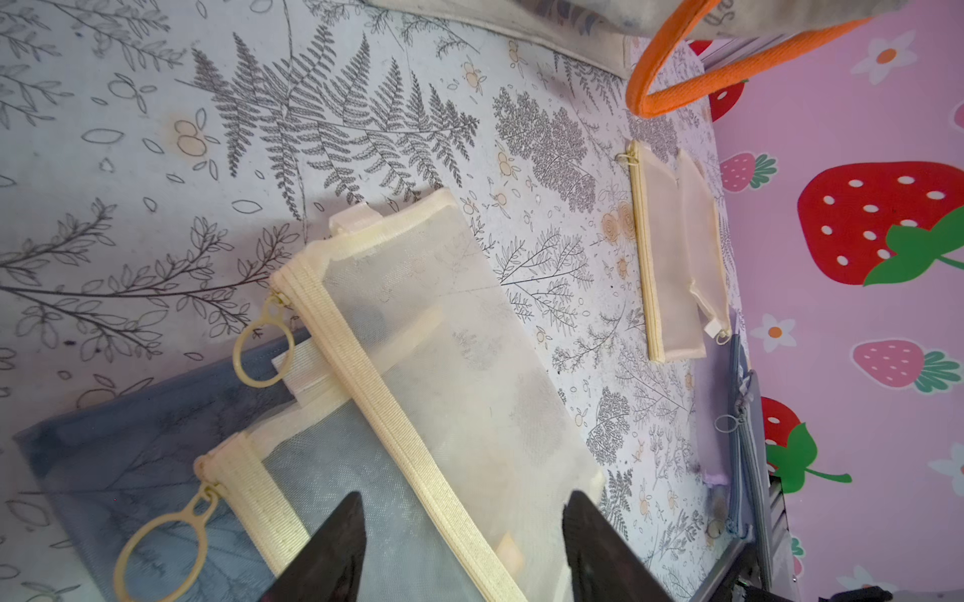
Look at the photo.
Which way should I jog the tool to line it up with the orange handle at 650,105, left or right? Reply in plain English.
Answer: Right, judging by the image.
wrist camera vertical offset from the gripper's centerline to the orange handle at 650,105
(Unit: cm) Reply in plain English.
Answer: Go 10.3 centimeters up.
Is the orange handle at 650,105 still farther away than 40 centimeters along the line the tool tip is pointing?
Answer: no
